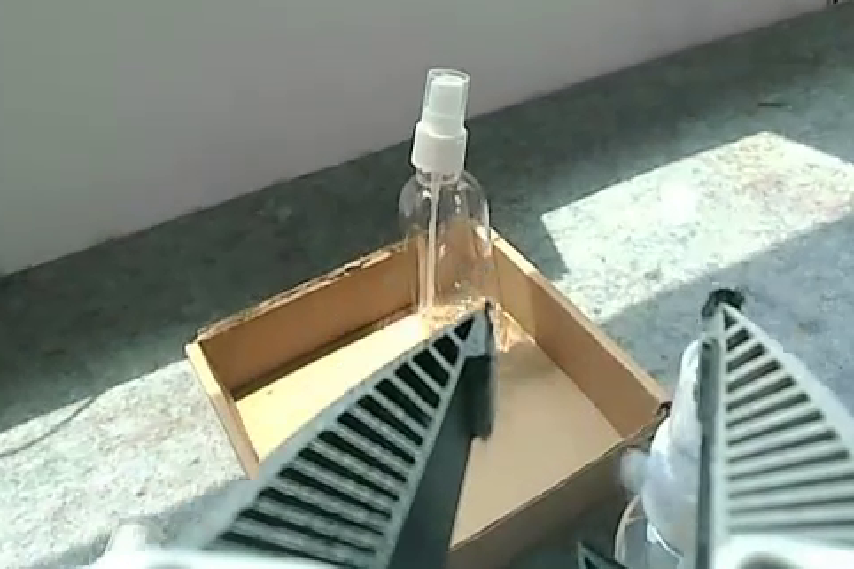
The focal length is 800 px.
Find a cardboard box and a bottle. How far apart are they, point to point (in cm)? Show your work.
Cardboard box: at (279, 360), depth ≈ 39.0 cm
Bottle: at (445, 210), depth ≈ 35.4 cm
Offset in the image plane ≈ 11.1 cm
Depth offset = 39.0 − 35.4 = 3.6 cm
Total distance = √(offset in the image plane² + depth offset²) = √(11.1² + 3.6²) = 11.7 cm
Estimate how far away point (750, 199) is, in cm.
48.6
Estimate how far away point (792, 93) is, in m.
0.578
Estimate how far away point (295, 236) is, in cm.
47.3
